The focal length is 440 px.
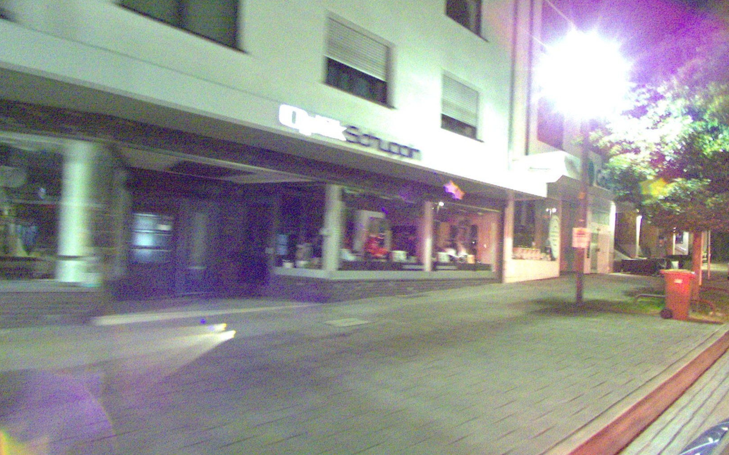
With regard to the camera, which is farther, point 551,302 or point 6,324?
point 551,302

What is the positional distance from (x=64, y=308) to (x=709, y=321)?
415 inches

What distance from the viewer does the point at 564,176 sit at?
544 inches

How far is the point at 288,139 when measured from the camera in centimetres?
766

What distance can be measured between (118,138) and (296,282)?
4.62 meters

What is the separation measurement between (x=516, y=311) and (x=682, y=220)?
4021 mm

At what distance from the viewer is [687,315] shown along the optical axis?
8.71 metres

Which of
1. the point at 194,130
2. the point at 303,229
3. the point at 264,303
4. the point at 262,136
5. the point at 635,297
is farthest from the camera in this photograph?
the point at 303,229

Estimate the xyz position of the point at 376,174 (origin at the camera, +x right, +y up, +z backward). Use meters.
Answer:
(0.27, 1.18, -10.40)

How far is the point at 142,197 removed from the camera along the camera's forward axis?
29.3 ft

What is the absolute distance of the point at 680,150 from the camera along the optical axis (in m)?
9.28

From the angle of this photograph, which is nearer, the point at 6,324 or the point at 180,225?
the point at 6,324

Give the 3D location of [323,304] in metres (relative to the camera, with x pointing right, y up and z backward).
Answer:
(-0.84, -1.50, -8.95)

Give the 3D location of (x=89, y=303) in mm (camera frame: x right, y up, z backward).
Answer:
(-3994, -1064, -6173)

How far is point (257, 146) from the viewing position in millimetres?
8097

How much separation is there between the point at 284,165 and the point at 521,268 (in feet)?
31.9

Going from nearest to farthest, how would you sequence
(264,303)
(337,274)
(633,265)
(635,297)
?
(264,303)
(337,274)
(635,297)
(633,265)

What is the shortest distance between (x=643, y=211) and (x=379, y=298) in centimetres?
724

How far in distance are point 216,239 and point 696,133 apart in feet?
33.2

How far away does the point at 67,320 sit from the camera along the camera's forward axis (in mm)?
6041

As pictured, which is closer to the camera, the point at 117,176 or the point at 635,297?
the point at 117,176

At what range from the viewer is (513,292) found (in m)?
11.8

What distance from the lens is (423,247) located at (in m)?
12.2
